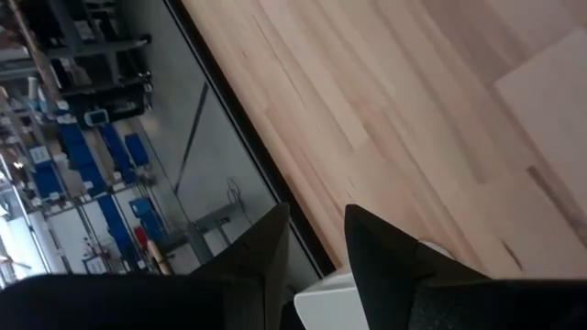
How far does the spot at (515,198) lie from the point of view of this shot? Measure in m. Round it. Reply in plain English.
The spot at (515,198) appears at a camera distance of 0.2 m.
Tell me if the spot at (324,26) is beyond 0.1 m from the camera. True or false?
True.
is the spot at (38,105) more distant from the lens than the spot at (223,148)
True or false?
True.
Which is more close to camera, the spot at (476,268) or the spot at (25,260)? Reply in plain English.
Comparing the spot at (476,268) and the spot at (25,260), the smaller distance from the camera belongs to the spot at (476,268).
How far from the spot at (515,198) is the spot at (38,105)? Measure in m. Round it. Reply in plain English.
Straight-line distance, the spot at (38,105) to the spot at (515,198): 4.2 m.
